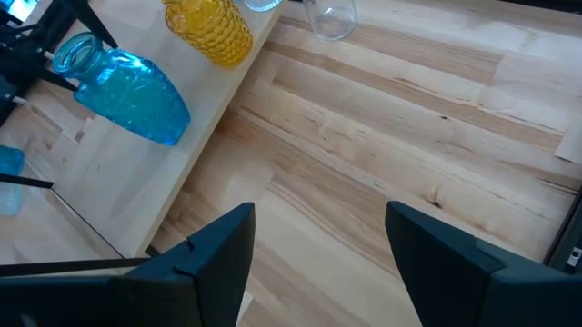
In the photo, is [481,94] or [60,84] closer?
[60,84]

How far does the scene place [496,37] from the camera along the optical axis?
306 millimetres

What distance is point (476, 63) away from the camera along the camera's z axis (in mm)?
307

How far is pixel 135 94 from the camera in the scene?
278 millimetres

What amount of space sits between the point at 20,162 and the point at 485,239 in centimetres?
72.4

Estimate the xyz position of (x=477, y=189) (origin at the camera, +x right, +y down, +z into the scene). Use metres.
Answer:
(0.170, 0.024, 0.275)

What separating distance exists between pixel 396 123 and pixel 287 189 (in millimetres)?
140

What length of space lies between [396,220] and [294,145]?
0.261 m

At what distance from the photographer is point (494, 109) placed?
288mm

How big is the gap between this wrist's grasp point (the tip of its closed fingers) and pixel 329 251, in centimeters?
21.0

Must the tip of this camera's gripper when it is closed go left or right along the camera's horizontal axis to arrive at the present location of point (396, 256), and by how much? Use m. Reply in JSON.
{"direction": "right", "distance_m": 0.023}

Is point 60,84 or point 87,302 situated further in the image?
point 60,84

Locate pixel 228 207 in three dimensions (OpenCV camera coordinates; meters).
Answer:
(-0.083, 0.053, 0.360)

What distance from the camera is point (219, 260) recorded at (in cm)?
6.7

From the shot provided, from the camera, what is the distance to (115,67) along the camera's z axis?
261 mm

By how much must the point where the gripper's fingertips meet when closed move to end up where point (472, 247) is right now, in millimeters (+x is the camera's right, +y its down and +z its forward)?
(31, 1, -40)

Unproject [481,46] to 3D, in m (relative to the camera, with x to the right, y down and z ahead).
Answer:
(0.196, -0.124, 0.309)

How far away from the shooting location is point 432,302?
0.255 feet

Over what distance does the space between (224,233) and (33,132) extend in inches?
26.50

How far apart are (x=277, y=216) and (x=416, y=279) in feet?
0.842

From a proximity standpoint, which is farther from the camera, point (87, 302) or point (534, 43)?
point (534, 43)

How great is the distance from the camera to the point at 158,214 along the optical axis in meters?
0.336

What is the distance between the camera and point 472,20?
0.320 m

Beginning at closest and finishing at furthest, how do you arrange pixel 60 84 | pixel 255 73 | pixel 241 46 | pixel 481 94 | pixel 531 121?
1. pixel 60 84
2. pixel 531 121
3. pixel 481 94
4. pixel 241 46
5. pixel 255 73

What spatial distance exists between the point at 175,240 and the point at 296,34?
31.4 centimetres

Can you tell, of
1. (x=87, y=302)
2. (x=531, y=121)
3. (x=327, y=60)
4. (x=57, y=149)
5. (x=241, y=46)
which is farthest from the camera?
(x=57, y=149)

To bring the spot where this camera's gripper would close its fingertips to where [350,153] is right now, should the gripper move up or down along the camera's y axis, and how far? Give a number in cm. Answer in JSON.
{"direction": "up", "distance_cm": 3.0}
